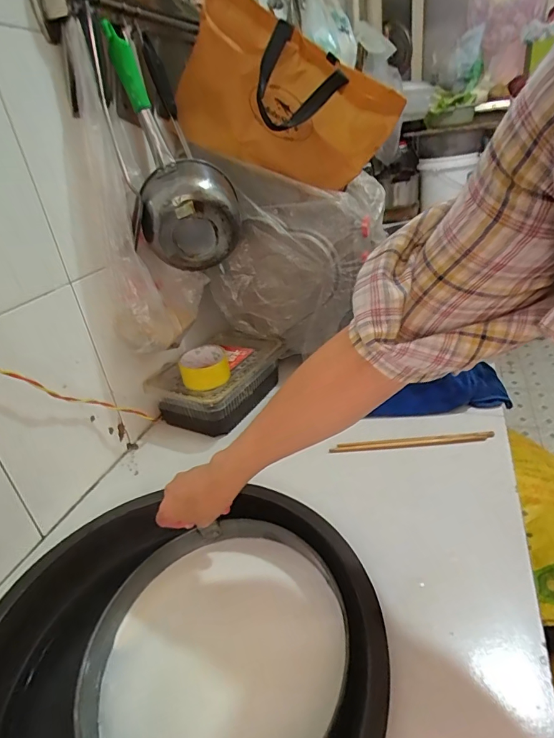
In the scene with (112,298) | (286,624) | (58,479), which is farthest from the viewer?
(112,298)

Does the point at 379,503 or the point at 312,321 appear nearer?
the point at 379,503

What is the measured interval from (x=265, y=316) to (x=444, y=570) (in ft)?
1.734

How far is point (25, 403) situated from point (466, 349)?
0.528 meters

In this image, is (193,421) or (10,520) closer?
(10,520)

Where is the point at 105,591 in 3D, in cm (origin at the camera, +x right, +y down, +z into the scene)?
(-22.3, 29.0, 55.4)

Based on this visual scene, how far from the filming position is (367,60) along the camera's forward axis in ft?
6.684

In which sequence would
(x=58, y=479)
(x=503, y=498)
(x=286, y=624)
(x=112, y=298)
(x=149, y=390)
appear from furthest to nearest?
(x=149, y=390), (x=112, y=298), (x=58, y=479), (x=503, y=498), (x=286, y=624)

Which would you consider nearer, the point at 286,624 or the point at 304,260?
the point at 286,624

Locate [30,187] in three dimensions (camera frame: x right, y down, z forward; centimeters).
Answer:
(-35.6, -26.3, 61.4)

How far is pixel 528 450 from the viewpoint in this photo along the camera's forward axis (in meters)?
1.313

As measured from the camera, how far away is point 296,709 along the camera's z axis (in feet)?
1.369

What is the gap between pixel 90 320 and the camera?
65.0cm

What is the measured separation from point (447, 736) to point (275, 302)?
646mm

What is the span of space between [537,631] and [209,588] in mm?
359

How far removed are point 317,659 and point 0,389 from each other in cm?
47.8

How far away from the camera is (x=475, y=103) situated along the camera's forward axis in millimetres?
1971

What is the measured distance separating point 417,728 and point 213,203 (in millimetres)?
648

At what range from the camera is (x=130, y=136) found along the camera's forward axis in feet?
2.316

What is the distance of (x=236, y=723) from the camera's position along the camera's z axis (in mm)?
421

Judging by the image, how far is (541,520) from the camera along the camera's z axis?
1072mm

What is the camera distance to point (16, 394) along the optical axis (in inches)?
21.27

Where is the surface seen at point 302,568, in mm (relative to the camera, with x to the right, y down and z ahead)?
(32, 248, 529)
